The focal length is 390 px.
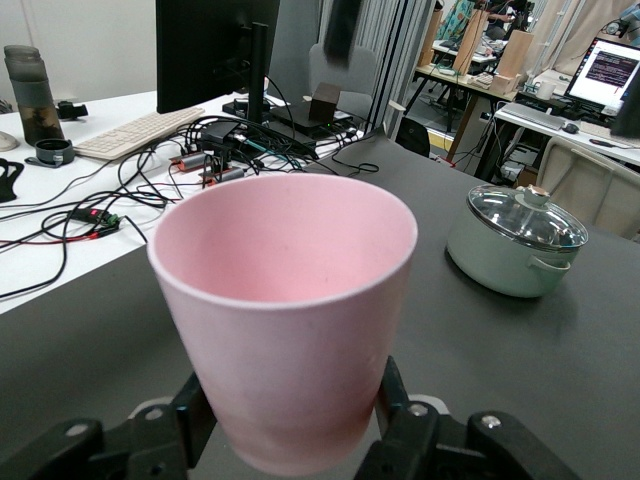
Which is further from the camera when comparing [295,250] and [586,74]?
[586,74]

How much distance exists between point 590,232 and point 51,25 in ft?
8.201

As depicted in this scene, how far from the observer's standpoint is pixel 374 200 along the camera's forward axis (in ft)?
0.407

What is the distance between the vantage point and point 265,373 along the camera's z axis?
9.0cm

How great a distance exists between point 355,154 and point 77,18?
180.6 cm

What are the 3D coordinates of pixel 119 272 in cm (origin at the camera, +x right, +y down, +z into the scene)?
(-34.2, 4.7, 64.7)

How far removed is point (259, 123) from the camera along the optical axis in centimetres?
107.6

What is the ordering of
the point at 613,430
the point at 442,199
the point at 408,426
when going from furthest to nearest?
the point at 442,199
the point at 613,430
the point at 408,426

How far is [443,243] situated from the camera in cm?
89.7

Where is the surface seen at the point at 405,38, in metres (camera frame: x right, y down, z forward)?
(0.262, -0.657, 1.228)

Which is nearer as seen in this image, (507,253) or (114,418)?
(114,418)

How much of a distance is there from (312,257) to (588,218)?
1.605 m

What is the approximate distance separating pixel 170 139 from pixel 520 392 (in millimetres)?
1019

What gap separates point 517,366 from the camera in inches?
25.20

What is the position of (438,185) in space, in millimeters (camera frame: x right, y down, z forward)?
(342, -175, 1149)

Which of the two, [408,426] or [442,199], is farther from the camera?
[442,199]

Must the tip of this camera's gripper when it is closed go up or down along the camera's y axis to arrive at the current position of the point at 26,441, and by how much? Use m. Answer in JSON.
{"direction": "down", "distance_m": 0.155}

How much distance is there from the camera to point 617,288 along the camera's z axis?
0.881 meters

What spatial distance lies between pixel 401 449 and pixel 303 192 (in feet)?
0.279

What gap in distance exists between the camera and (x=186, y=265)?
11.9 cm

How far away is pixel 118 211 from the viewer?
783mm

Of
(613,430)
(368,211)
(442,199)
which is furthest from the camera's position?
(442,199)

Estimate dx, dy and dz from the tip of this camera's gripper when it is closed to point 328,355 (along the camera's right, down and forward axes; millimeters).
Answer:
(12, -37, -76)

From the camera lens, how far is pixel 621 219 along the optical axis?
1.307 metres

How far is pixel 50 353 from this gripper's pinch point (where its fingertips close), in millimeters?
501

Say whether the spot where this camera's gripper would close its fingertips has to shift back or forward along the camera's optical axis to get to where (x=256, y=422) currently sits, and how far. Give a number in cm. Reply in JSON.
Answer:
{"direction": "back", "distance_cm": 5.9}

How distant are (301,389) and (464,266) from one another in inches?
30.02
